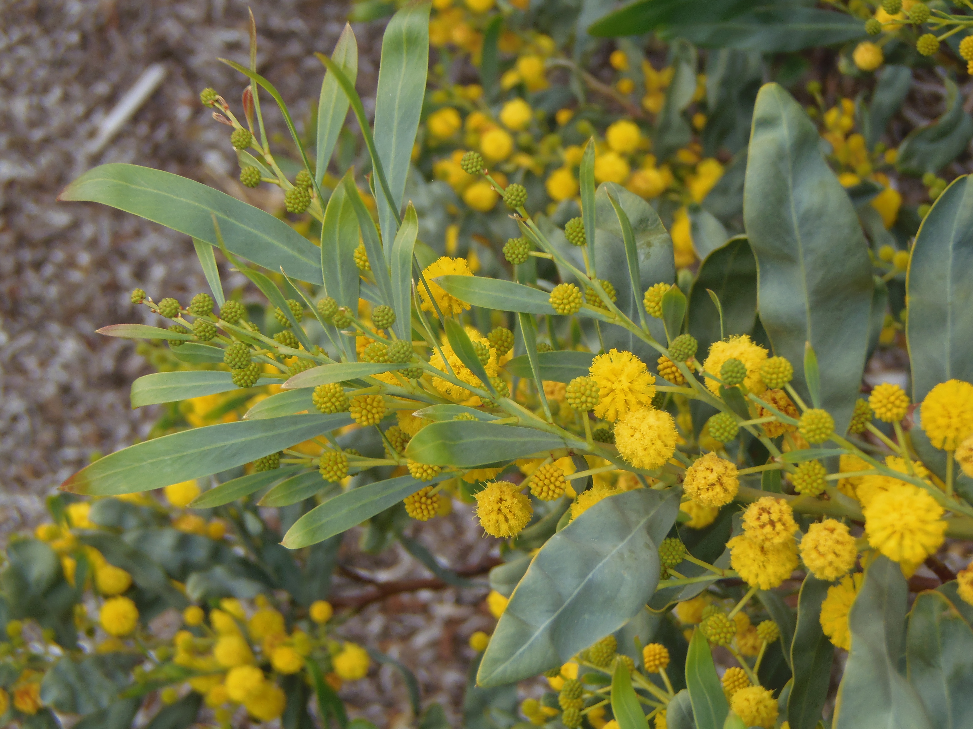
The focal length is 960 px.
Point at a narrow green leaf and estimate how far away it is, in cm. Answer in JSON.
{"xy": [808, 253], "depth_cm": 17.9}
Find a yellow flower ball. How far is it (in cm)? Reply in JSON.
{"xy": [905, 524], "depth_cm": 15.7}
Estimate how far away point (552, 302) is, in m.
0.172
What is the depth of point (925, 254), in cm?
18.0
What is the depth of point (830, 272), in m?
0.179
